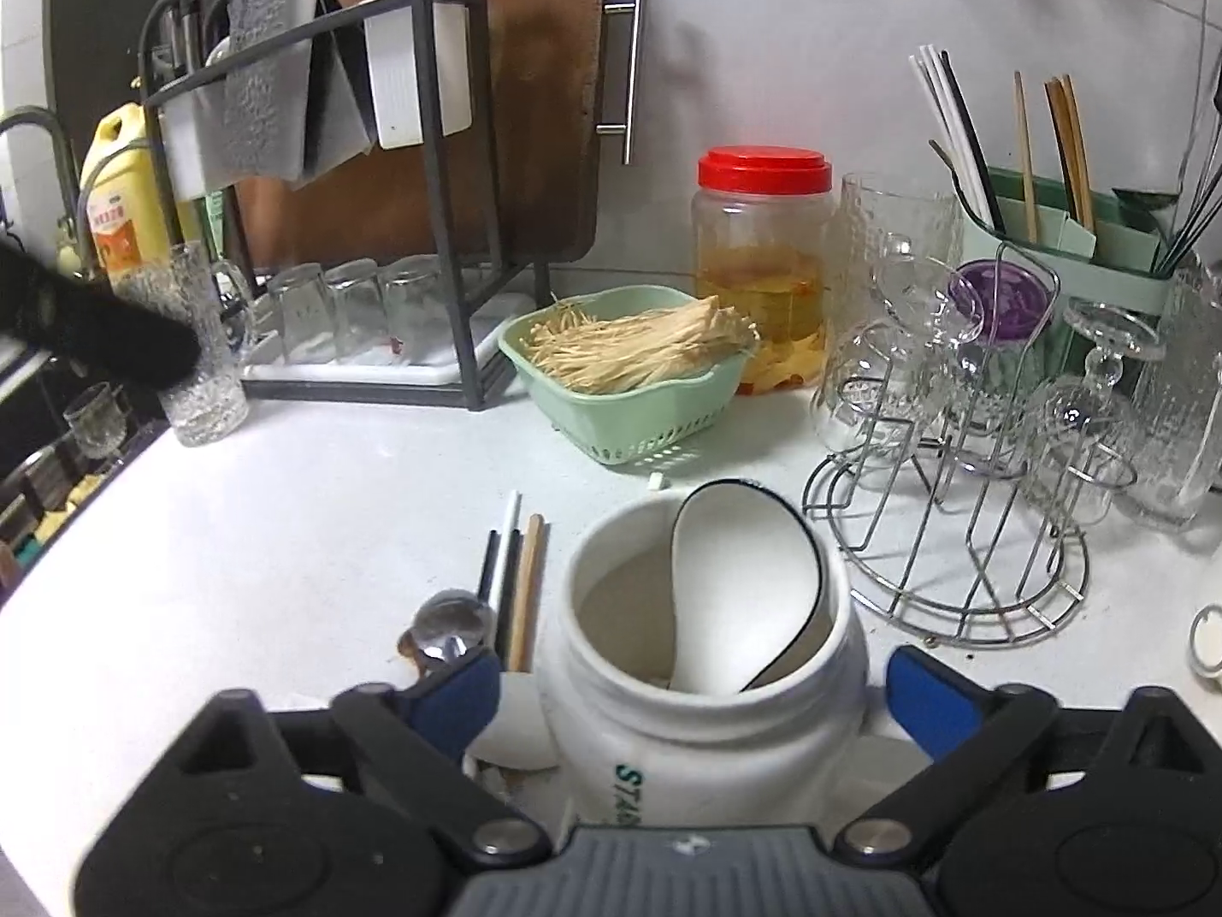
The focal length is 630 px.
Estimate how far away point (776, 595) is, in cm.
14.6
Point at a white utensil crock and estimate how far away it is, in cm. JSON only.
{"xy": [648, 754], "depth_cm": 12.2}
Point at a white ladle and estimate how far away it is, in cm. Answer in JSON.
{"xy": [743, 553], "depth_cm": 15.0}
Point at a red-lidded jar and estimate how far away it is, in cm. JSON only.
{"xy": [762, 202], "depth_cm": 37.2}
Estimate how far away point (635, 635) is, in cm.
16.4
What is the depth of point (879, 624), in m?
0.28
